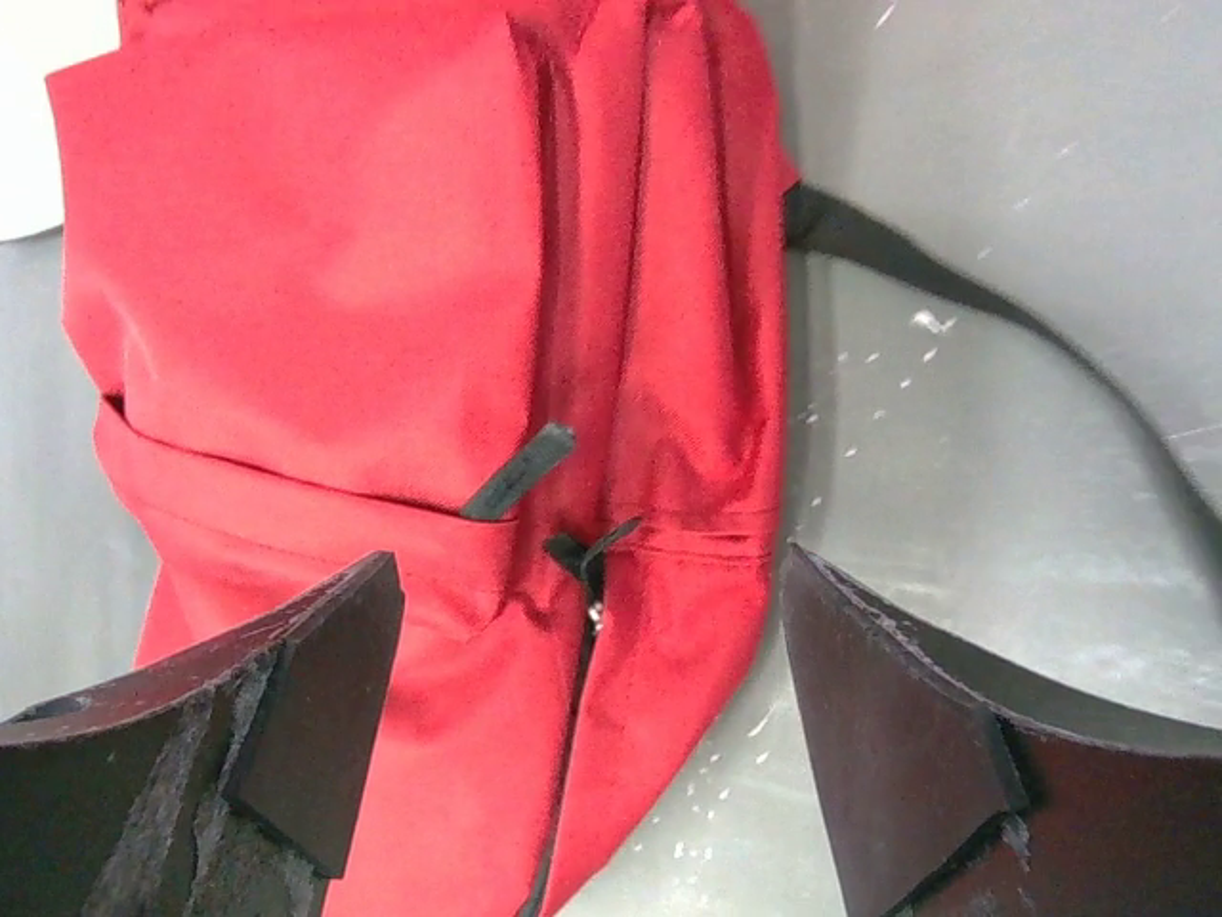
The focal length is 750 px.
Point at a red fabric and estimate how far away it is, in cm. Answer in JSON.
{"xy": [379, 237], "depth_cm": 22.9}
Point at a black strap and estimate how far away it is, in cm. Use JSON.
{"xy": [825, 224], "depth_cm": 25.8}
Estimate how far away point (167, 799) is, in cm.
7.0
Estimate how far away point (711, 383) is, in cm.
24.5
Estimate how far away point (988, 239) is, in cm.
23.5
